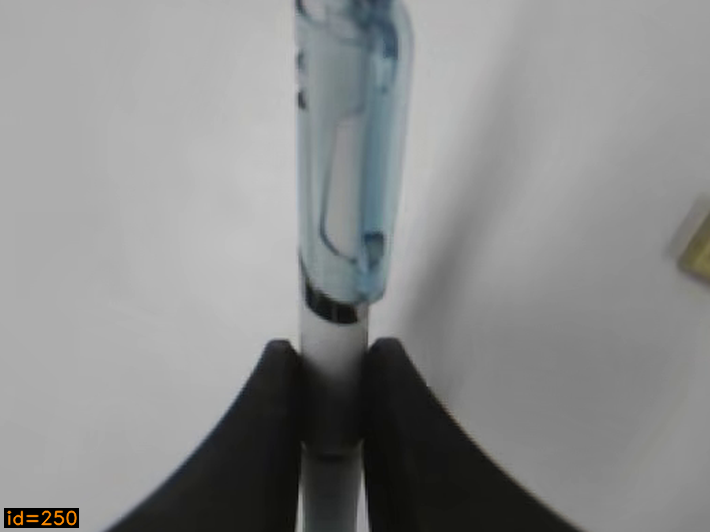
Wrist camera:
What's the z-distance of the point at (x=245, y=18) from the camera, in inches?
Approximately 7.6 inches
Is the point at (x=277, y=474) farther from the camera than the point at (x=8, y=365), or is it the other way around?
The point at (x=8, y=365)
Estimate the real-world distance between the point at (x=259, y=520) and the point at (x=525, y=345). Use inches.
Approximately 5.6 inches
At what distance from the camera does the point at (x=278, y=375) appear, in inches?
Approximately 4.0 inches
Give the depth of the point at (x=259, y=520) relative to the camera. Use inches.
Approximately 2.7 inches
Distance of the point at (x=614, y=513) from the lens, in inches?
Approximately 8.0 inches
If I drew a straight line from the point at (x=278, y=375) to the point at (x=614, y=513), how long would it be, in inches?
Approximately 5.7 inches
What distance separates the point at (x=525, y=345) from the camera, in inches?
Approximately 7.8 inches
